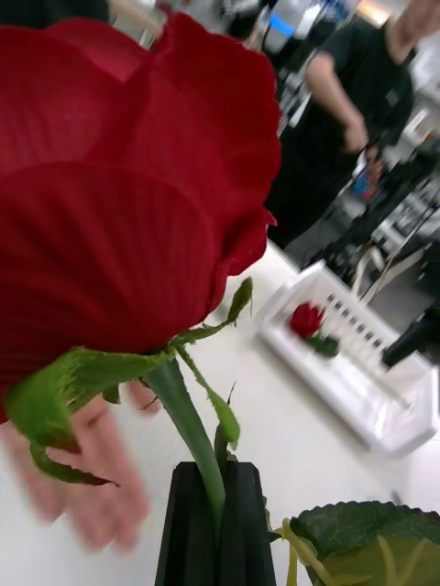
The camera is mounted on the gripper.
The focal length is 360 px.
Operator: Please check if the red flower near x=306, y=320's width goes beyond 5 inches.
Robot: no
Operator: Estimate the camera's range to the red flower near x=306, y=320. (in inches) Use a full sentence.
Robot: In this image, the depth of the red flower near x=306, y=320 is roughly 30 inches.
